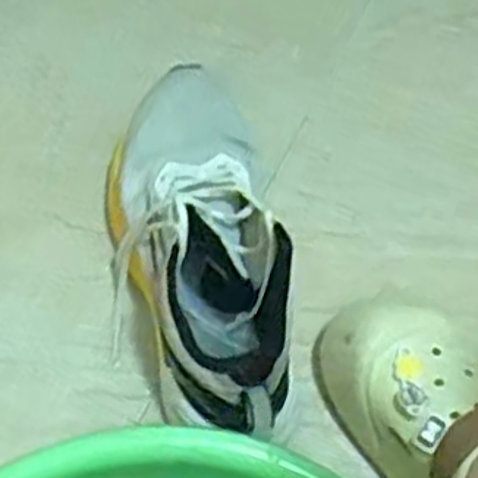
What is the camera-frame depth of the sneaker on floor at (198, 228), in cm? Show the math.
Edge pixels: (151, 87), (269, 438)
Real span across the view ≈ 26.5 cm
Apparent span = √((269 − 151)² + (438 − 87)²) = 370 px
Focal length ≈ 890 px
Depth = focal length × real span ÷ apparent span = 890 × 26.5 ÷ 370 = 63.7 cm
